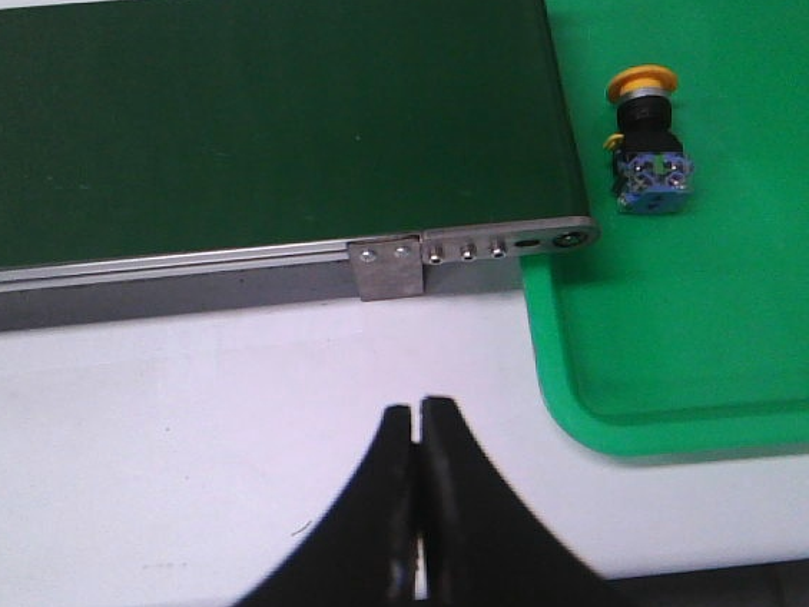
### Does the green tray at (713, 327) appear on the left or right relative to the tool tip? Format: JSON
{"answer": "right"}

### How far ahead along the tool axis is the green tray at (713, 327) from the TCP? Report lengths in millimeters. Format: JSON
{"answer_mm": 230}

